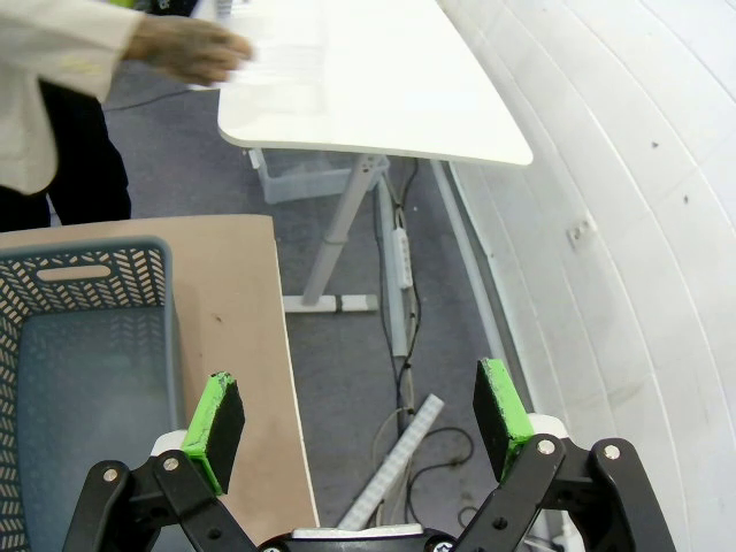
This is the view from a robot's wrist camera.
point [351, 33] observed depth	0.814m
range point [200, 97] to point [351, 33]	1.307m
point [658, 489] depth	0.904m
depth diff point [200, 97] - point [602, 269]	0.639m
